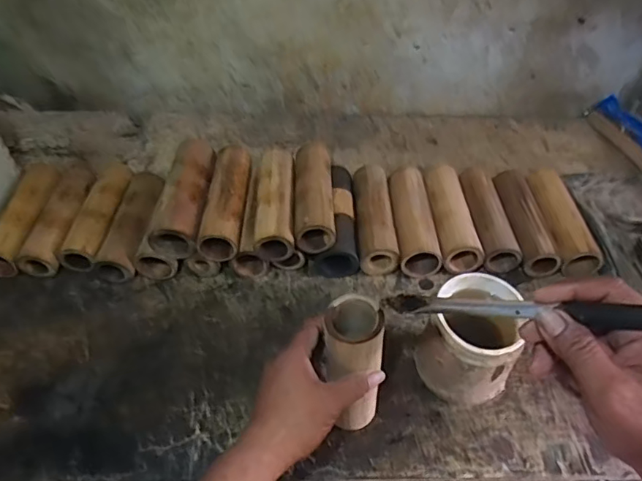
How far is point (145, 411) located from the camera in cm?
56.6

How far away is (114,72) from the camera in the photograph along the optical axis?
0.925m

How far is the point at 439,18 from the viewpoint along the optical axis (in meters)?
0.858

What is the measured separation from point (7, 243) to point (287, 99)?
1.779 ft

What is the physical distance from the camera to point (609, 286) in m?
0.319

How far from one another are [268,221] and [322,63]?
0.420 meters

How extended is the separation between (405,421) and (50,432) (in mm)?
390

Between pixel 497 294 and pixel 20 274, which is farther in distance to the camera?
pixel 20 274

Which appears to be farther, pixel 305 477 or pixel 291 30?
pixel 291 30

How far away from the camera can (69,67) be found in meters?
0.920

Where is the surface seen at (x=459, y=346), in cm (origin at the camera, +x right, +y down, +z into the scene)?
(13.8, 10.6, 50.4)

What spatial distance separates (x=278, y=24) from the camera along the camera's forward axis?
0.879 m

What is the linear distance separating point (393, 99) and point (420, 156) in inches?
6.08

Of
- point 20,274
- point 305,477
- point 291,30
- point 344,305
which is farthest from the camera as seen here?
point 291,30

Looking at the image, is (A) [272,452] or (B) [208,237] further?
(B) [208,237]

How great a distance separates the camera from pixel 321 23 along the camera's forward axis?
34.44 inches

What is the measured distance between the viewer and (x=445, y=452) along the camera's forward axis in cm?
53.3

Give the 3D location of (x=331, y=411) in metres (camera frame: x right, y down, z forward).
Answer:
(0.009, 0.145, 0.429)

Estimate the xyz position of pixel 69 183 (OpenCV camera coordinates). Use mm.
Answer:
(-374, -84, 754)

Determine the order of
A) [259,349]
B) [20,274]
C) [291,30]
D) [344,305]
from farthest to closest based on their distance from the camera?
1. [291,30]
2. [20,274]
3. [259,349]
4. [344,305]

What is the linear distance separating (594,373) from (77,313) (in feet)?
1.946

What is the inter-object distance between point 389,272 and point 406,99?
0.432m

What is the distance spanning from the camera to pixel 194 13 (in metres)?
0.856
